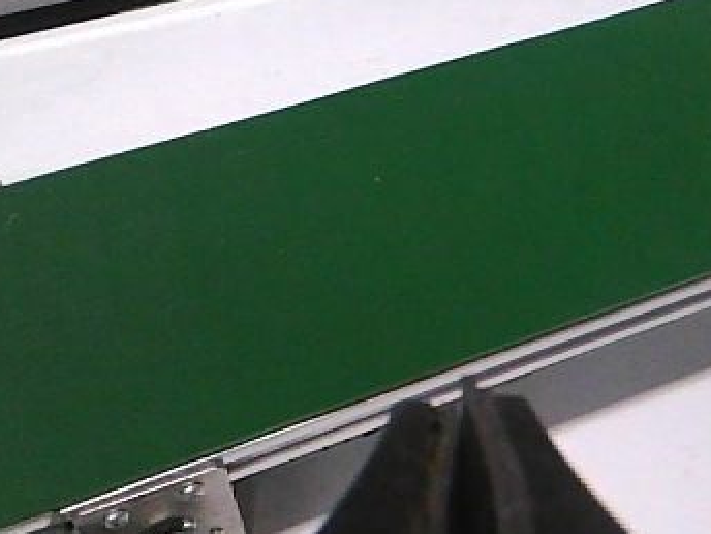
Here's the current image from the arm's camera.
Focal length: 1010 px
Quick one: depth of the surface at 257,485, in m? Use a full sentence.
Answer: In camera coordinates, the surface at 257,485 has a depth of 0.362 meters.
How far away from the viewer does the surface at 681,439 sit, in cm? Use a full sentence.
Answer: The surface at 681,439 sits 40.1 centimeters from the camera.
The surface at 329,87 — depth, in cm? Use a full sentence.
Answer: The z-distance from the camera to the surface at 329,87 is 54.7 centimeters.
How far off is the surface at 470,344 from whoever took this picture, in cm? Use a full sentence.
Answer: The surface at 470,344 lies at roughly 35.7 centimeters from the camera.
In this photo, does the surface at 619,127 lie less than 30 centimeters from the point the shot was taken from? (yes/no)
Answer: No
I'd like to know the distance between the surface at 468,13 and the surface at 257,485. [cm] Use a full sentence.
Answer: As the crow flies, the surface at 468,13 to the surface at 257,485 is 32.3 centimeters.
